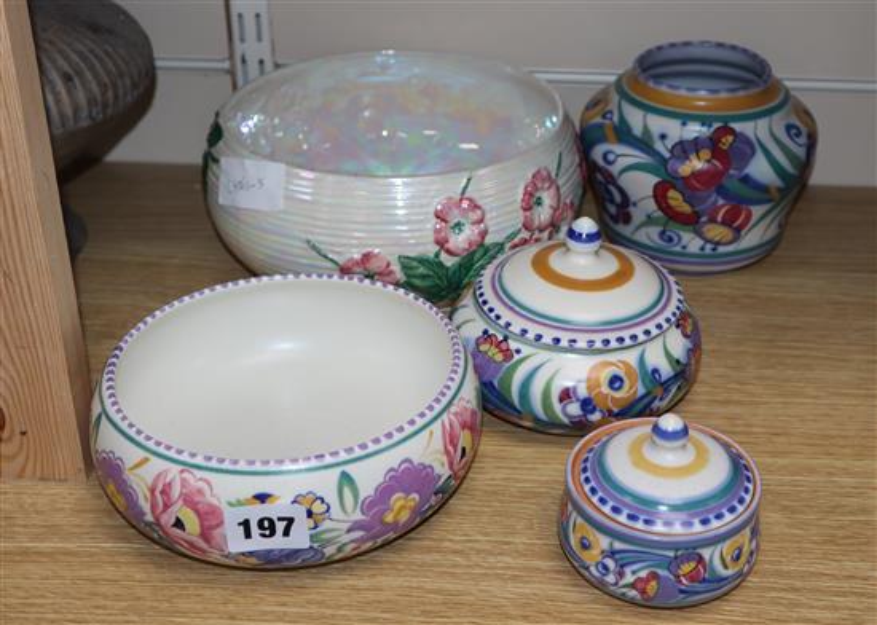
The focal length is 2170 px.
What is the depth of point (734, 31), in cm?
144.3
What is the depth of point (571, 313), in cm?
118.9
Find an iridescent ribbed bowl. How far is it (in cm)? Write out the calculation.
Position in the image: (399, 166)
Edges: (204, 172), (578, 163)
Size in the image = sqrt((578 - 204)**2 + (172 - 163)**2) = 374 px
Real size ~ 22.8 cm
Distance = focal length * real size / size in the image = 2170 * 22.8 / 374 = 132.3 cm
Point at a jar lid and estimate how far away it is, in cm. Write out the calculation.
Position in the image: (579, 292)
Edges: (475, 287), (683, 298)
Size in the image = sqrt((683 - 475)**2 + (298 - 287)**2) = 208 px
Real size ~ 11.5 cm
Distance = focal length * real size / size in the image = 2170 * 11.5 / 208 = 120.0 cm
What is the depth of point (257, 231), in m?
1.296
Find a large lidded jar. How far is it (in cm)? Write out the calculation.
Position in the image: (579, 335)
Edges: (455, 322), (697, 345)
Size in the image = sqrt((697 - 455)**2 + (345 - 322)**2) = 243 px
Real size ~ 13.5 cm
Distance = focal length * real size / size in the image = 2170 * 13.5 / 243 = 120.6 cm
